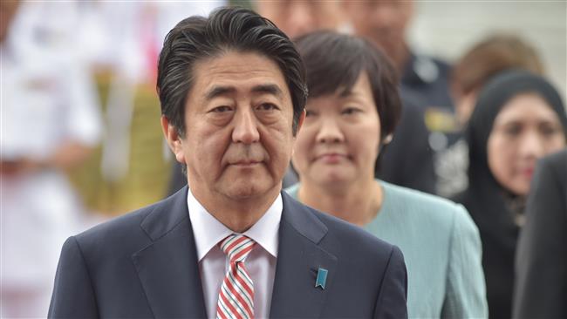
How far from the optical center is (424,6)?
95.4ft

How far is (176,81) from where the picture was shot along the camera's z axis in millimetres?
7531

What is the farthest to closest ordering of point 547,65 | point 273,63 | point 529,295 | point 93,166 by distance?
1. point 547,65
2. point 93,166
3. point 529,295
4. point 273,63

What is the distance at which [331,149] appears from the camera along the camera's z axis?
9.81m

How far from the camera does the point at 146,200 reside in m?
19.7

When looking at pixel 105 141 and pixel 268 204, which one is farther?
pixel 105 141

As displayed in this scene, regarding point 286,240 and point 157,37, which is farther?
point 157,37

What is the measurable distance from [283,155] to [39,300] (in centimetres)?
918

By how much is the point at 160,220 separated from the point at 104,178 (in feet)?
40.6

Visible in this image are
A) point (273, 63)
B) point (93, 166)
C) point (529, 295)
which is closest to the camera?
point (273, 63)

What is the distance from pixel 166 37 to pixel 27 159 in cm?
967

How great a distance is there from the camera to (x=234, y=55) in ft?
24.5

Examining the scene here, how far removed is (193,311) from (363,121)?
8.85 ft

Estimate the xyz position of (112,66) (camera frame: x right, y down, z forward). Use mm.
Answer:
(-1184, -645, 20156)

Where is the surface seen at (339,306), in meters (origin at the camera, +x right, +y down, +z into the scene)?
(0.14, 0.38, 7.43)

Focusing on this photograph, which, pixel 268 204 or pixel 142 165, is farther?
pixel 142 165

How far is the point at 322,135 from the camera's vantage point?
32.1 feet

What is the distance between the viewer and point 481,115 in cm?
1457

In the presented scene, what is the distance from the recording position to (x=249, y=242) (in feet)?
24.7

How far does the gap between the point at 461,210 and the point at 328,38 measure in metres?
0.77

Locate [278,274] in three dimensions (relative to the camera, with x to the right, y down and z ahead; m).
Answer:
(-0.01, 0.29, 7.46)

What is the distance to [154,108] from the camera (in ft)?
65.9

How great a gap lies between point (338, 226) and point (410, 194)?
7.36 ft
